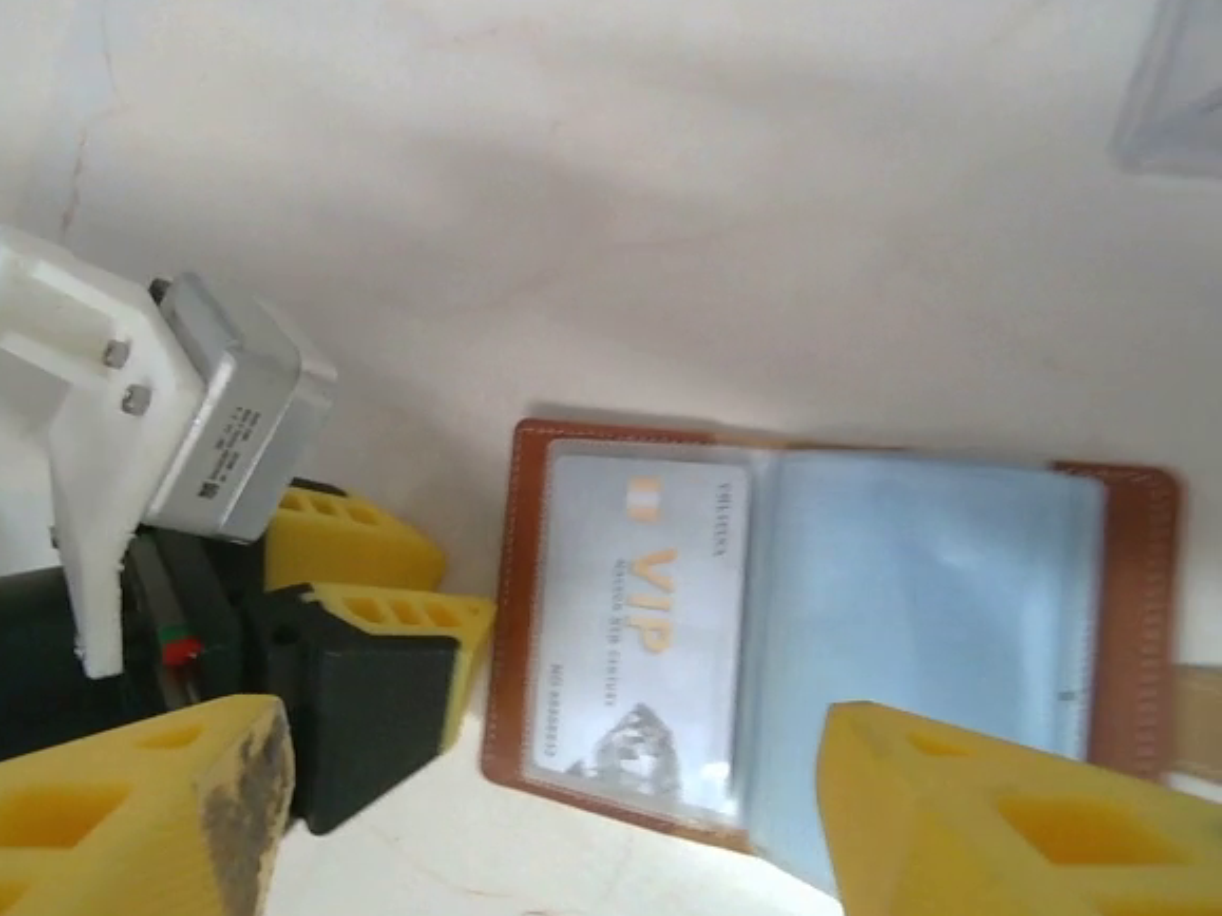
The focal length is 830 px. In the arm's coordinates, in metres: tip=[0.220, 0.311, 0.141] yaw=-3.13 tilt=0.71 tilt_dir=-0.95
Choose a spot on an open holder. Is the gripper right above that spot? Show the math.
Open holder: pixel (811, 634)
Where the gripper would land: (770, 625)
Offset right in the picture ≈ 0.010 m
Offset up in the picture ≈ -0.001 m
Picture right, in the arm's axes = (cos(yaw), sin(yaw)) = (cos(-3.13), sin(-3.13)) = (-1.000, -0.012)
Picture up, in the arm's axes = (-sin(yaw), cos(yaw)) = (0.012, -1.000)
Move = offset right · picture right + offset up · picture up = 0.010 · (-1.000, -0.012) + (-0.001) · (0.012, -1.000) = (-0.010, 0.001) m
Goal = tip + move = (0.220, 0.311) + (-0.010, 0.001) = (0.210, 0.312) m
Length of the move = √((-0.010)² + 0.001²) = 0.010 m
Lined up (within 0.02 m)? 0.010 < 0.02, so yes
